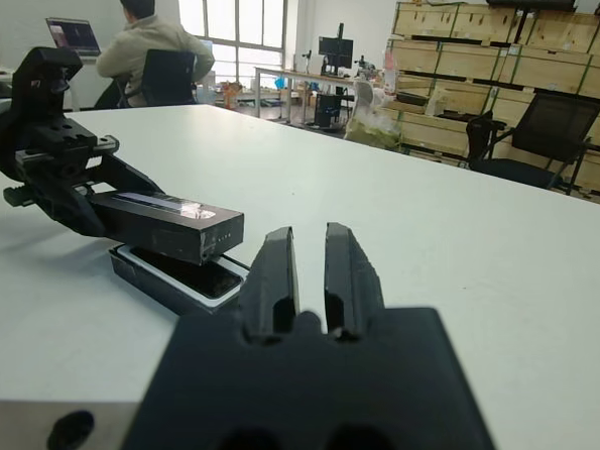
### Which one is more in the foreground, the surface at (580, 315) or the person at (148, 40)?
The surface at (580, 315).

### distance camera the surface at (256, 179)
44.5 centimeters.

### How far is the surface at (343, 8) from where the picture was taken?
383.3 centimeters.

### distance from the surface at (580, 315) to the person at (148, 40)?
221.7 centimeters.

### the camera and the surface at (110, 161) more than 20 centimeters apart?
Yes.

